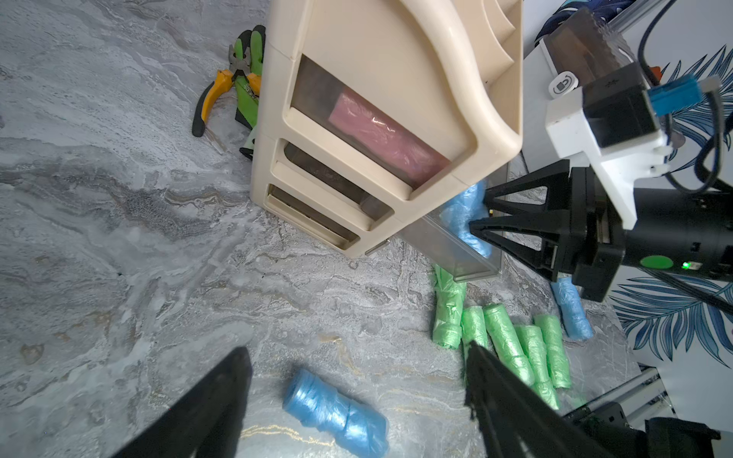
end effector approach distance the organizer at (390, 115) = 111 mm
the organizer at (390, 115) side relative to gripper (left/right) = right
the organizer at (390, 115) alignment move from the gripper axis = right: 19 mm / up: 68 mm
